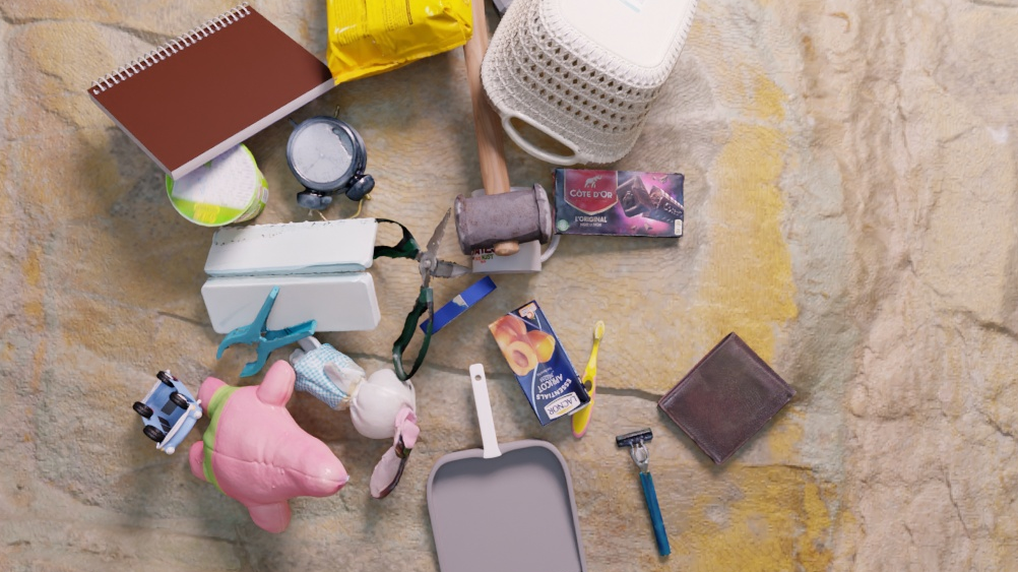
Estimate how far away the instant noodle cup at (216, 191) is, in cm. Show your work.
Endpoints: (176, 211), (263, 174)
True span ≈ 10.3 cm
Span in pixels = √((263 − 176)² + (211 − 174)²) = 95 px
Focal length ≈ 930 px
Depth = focal length × true span ÷ span in pixels = 930 × 10.3 ÷ 95 = 100.8 cm
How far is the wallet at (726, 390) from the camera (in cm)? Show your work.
Endpoints: (688, 437), (765, 362)
True span ≈ 12.1 cm
Span in pixels = √((765 − 688)² + (437 − 362)²) = 107 px
Depth = focal length × true span ÷ span in pixels = 930 × 12.1 ÷ 107 = 105.2 cm
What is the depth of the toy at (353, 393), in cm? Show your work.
Endpoints: (301, 339), (400, 480)
True span ≈ 19.1 cm
Span in pixels = √((400 − 301)² + (480 − 339)²) = 172 px
Depth = focal length × true span ÷ span in pixels = 930 × 19.1 ÷ 172 = 103.3 cm
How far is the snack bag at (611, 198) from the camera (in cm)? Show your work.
Endpoints: (554, 202), (683, 205)
True span ≈ 14.4 cm
Span in pixels = √((683 − 554)² + (205 − 202)²) = 129 px
Depth = focal length × true span ÷ span in pixels = 930 × 14.4 ÷ 129 = 103.8 cm
